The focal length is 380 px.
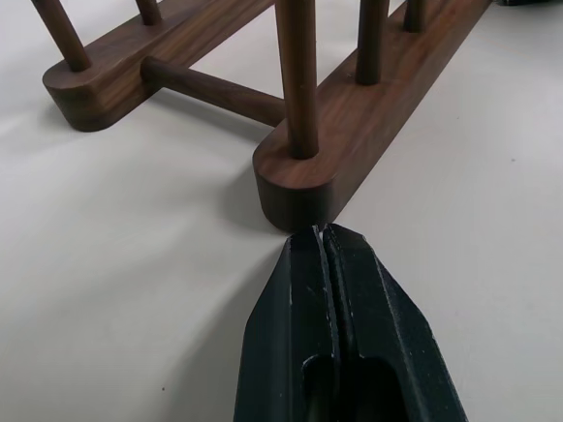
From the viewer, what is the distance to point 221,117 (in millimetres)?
144

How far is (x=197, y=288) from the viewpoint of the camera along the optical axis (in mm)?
100

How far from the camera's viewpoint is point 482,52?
15.6cm

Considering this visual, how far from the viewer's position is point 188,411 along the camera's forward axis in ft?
0.270

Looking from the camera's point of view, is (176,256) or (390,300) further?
(176,256)

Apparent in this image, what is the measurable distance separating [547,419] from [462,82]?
0.115m

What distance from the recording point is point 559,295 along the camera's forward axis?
0.092 metres

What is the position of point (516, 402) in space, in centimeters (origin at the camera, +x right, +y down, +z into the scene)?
(4.9, 4.0, 7.9)

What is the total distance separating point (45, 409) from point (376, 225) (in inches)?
3.61

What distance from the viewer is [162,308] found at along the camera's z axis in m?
0.098

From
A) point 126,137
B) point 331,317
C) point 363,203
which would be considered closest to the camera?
point 331,317

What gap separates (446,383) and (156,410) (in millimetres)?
60

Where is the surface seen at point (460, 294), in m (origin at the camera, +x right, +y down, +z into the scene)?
(0.044, 0.021, 0.094)

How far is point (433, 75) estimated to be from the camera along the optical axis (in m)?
0.141

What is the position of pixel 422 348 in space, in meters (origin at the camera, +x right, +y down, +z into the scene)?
(0.023, 0.022, 0.061)

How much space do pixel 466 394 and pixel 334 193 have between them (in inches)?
2.14

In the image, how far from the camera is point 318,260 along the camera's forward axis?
79 mm

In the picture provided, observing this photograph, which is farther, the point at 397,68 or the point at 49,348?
the point at 397,68

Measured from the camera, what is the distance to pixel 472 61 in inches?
6.01

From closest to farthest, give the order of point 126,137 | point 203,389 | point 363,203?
point 203,389 → point 363,203 → point 126,137

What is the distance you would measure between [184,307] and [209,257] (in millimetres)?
15

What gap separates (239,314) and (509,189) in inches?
3.37

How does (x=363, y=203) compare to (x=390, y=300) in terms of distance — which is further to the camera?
(x=363, y=203)
